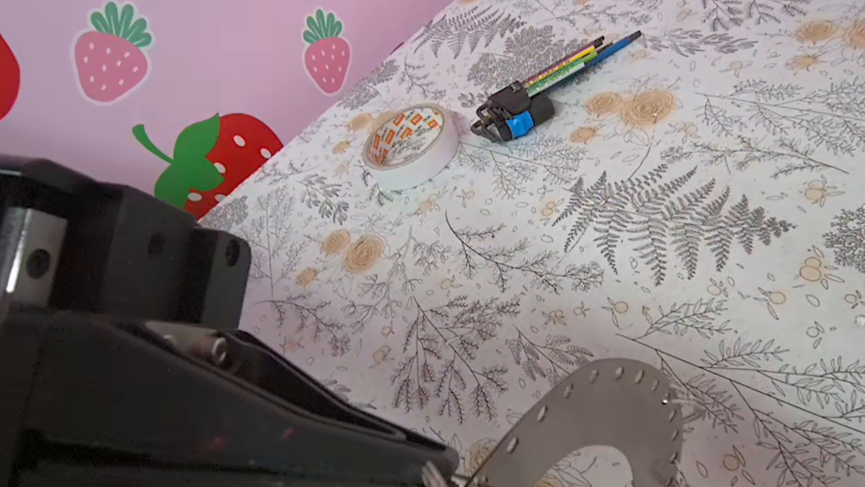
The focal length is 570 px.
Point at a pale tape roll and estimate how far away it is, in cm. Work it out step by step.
Pixel: (409, 153)
Endpoints: (367, 168), (454, 125)
Apparent size = sqrt((454 - 367)**2 + (168 - 125)**2) = 97 px
True size ~ 9.0 cm
Depth = focal length * true size / apparent size = 570 * 9.0 / 97 = 52.9 cm
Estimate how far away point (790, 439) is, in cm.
27.7
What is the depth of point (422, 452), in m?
0.122
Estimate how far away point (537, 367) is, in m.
0.354
